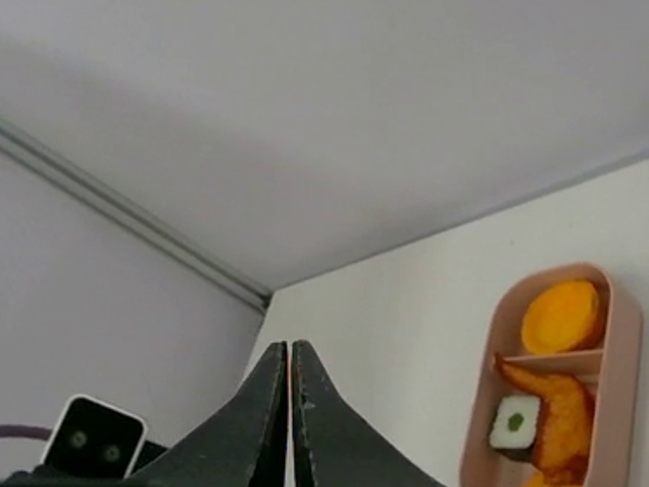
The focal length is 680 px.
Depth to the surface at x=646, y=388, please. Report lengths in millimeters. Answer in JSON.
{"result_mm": 442}
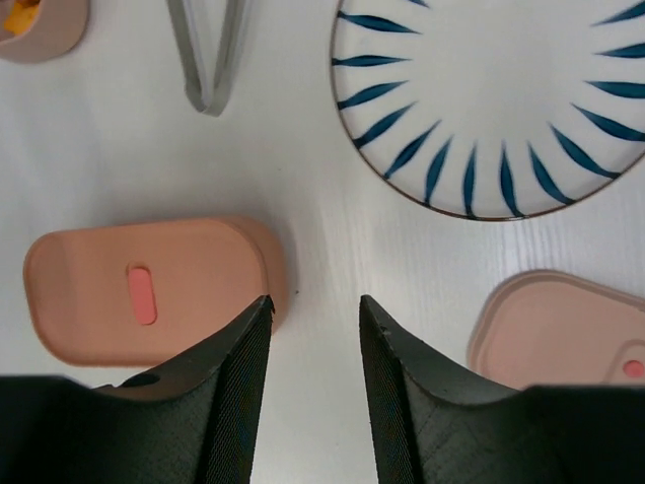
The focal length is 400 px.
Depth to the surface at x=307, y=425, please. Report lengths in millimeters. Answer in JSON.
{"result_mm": 314}
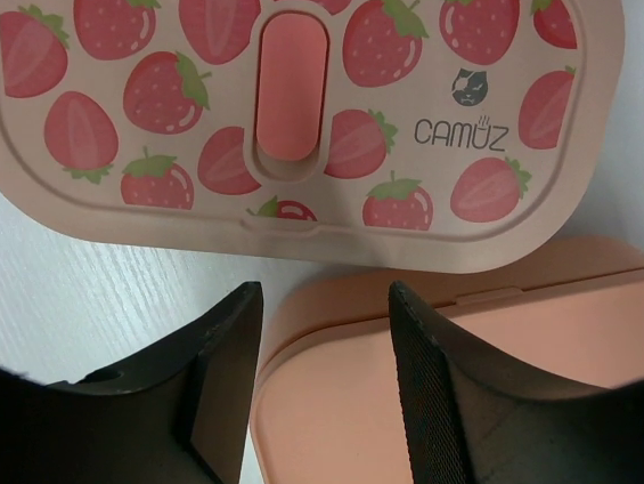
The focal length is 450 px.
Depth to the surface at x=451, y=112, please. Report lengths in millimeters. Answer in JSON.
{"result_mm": 127}
